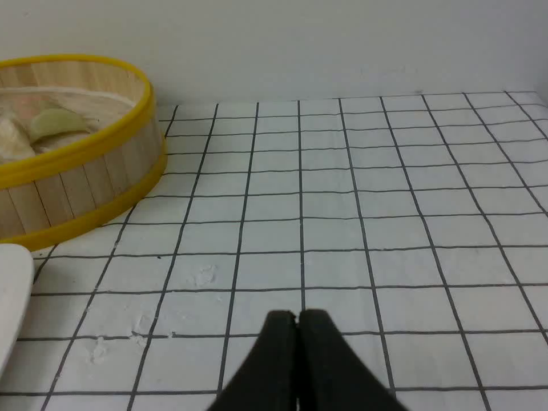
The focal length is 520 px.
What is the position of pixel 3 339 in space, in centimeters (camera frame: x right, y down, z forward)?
(-15.6, 7.8, 30.1)

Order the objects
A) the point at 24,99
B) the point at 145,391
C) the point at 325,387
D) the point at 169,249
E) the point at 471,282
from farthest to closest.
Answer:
the point at 24,99 → the point at 169,249 → the point at 471,282 → the point at 145,391 → the point at 325,387

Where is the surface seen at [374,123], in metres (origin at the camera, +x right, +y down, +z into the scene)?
(0.104, -0.085, 0.540)

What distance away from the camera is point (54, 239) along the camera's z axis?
394 millimetres

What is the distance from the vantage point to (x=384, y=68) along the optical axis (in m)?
0.58

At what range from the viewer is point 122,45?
567mm

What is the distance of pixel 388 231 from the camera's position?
1.272 ft

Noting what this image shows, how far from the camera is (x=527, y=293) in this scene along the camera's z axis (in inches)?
12.89

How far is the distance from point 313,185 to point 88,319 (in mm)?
211

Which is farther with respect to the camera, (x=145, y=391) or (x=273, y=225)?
(x=273, y=225)

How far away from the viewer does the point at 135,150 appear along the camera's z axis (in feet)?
1.38

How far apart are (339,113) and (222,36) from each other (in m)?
0.15

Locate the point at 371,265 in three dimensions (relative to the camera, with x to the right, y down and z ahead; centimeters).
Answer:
(6.8, 4.1, 35.7)

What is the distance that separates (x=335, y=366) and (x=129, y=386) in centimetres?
22.9

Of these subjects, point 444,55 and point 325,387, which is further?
point 444,55

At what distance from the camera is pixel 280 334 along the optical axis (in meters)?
0.10

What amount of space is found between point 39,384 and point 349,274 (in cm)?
19.9

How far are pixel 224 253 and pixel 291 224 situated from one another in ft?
0.20

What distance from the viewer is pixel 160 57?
1.886ft

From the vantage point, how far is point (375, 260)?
0.36m

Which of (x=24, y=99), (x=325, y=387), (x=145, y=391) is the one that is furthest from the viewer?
(x=24, y=99)

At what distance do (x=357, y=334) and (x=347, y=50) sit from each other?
0.36 meters

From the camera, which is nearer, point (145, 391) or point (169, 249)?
point (145, 391)
